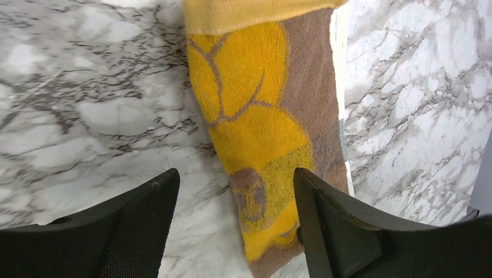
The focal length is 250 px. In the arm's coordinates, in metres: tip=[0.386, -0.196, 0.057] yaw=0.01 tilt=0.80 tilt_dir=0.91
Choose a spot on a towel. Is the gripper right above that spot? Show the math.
Towel: pixel (261, 68)
Where the gripper would land: (205, 153)
Error right in the picture ≈ 0.036 m
Error up in the picture ≈ 0.061 m
Picture right, in the arm's axes = (cos(yaw), sin(yaw)) = (cos(0.01), sin(0.01)) = (1.000, 0.010)
Picture up, in the arm's axes = (-sin(yaw), cos(yaw)) = (-0.010, 1.000)
Move = error right · picture right + error up · picture up = 0.036 · (1.000, 0.010) + 0.061 · (-0.010, 1.000) = (0.035, 0.061) m
Target = tip + move = (0.386, -0.196) + (0.035, 0.061) = (0.421, -0.135) m
Distance to move = √(0.035² + 0.061²) = 0.070 m
Lined up (within 0.02 m)? 0.070 ≥ 0.02, so no
